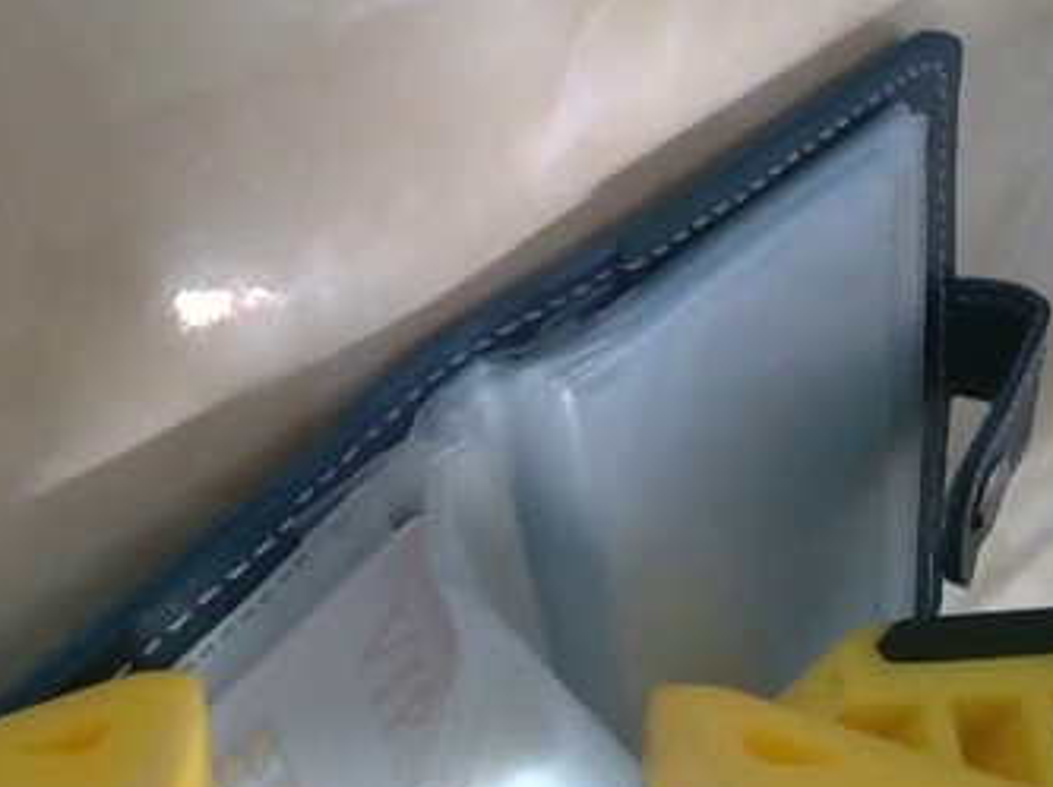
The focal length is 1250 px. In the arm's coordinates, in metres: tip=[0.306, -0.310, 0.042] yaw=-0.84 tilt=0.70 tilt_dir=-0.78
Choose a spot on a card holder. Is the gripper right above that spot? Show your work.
Card holder: pixel (662, 472)
Going straight down, the gripper lands at: (291, 617)
Gap right in the image: about 0.043 m
Gap up in the image: about 0.000 m
Image right, in the arm's axes = (cos(yaw), sin(yaw)) = (cos(-0.84), sin(-0.84)) = (0.667, -0.745)
Image up, in the arm's axes = (-sin(yaw), cos(yaw)) = (0.745, 0.667)
Move = gap right * image right + gap up * image up = 0.043 * (0.667, -0.745) + 0.000 * (0.745, 0.667) = (0.029, -0.032) m
New position = tip + move = (0.306, -0.310) + (0.029, -0.032) = (0.335, -0.342) m
Distance to move = sqrt(0.029^2 + (-0.032)^2) = 0.043 m
Lined up (within 0.02 m)? 0.043 >= 0.02, so no
